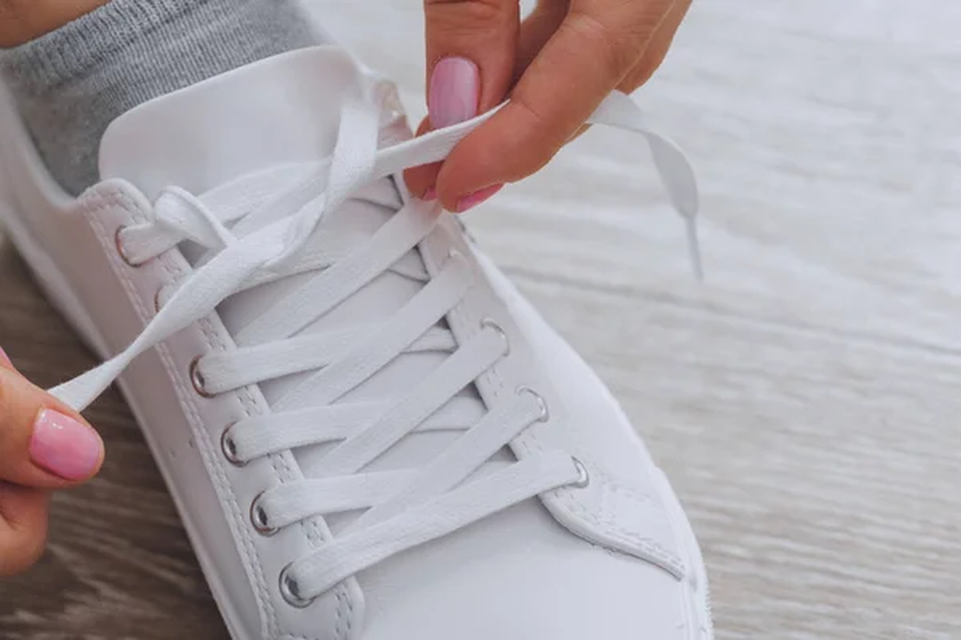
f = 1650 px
the shoelace aglet, width
Report lengths in centimetres.
0.3cm.
How far is the shoe tongue at x=260, y=143 from the shoelace aglet at x=694, y=248?
A. 11.1cm
B. 7.2cm
A.
